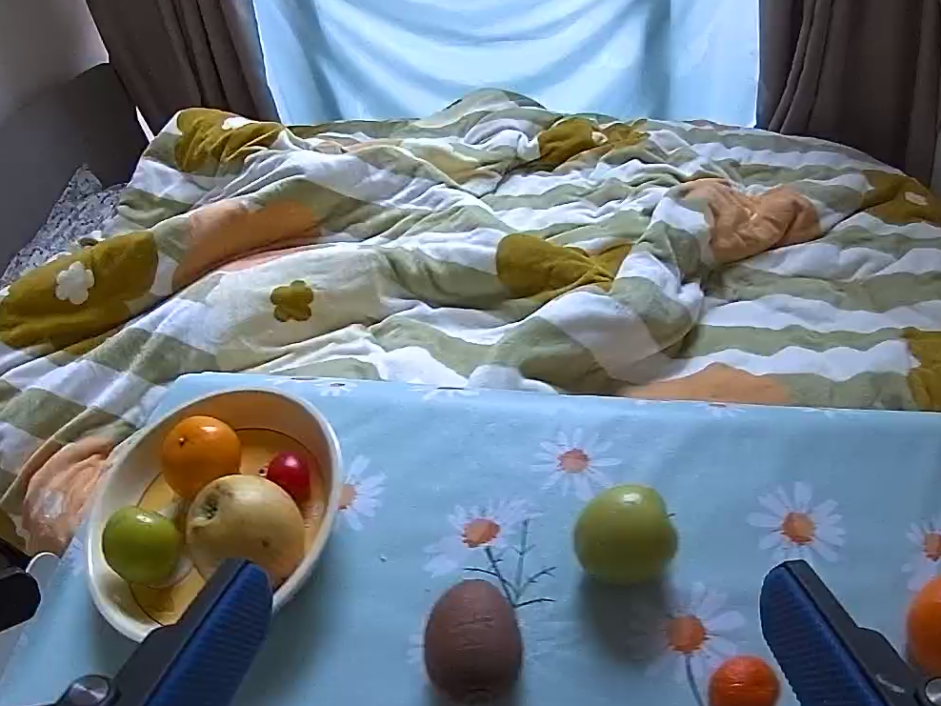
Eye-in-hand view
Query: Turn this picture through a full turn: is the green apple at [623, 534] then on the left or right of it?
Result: Right.
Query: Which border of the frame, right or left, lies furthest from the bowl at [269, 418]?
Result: Right.
